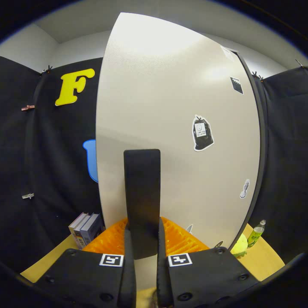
What is the depth value of the surface at 39,140? (Unit: centimeters)
approximately 65cm
Tell me how far into the scene the surface at 60,198 sits, measured from the camera. (Unit: centimeters)
approximately 67cm
Depth of the surface at 67,219 from the viewer? (Unit: centimeters)
approximately 67cm
How far is the surface at 65,101 from where the picture was taken? (Unit: centimeters)
approximately 69cm
Please report the distance between the lens and the surface at 89,121. (Unit: centimeters)
approximately 71cm
Estimate the real-world distance between the surface at 86,75 and the surface at 65,101. (Unit: centimeters)
approximately 25cm
